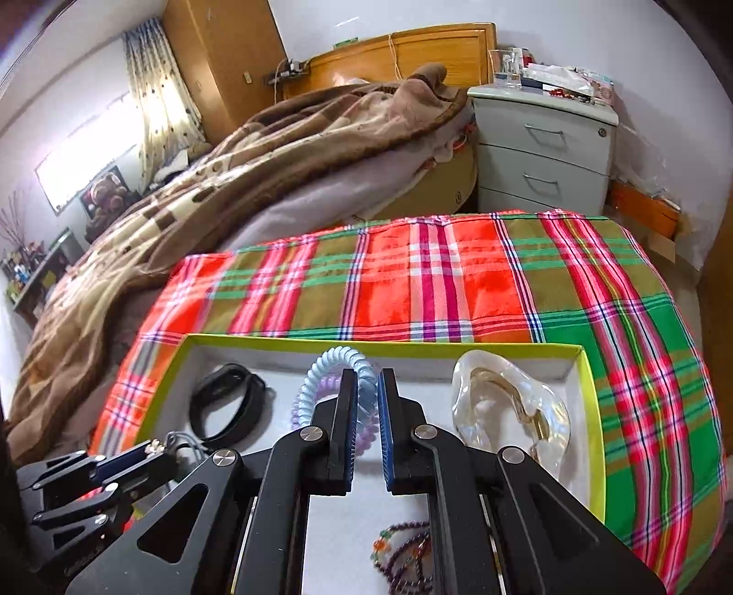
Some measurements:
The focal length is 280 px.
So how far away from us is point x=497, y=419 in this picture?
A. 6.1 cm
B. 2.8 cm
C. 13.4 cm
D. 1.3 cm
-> C. 13.4 cm
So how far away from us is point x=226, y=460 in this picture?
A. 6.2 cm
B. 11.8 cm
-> A. 6.2 cm
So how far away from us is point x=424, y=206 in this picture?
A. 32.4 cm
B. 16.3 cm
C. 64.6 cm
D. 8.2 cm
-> C. 64.6 cm
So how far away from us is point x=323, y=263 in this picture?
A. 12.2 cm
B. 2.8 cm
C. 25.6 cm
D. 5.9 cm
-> C. 25.6 cm
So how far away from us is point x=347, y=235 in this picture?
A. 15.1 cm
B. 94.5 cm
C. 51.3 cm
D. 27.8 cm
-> D. 27.8 cm
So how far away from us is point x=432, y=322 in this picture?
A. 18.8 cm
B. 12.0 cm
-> A. 18.8 cm
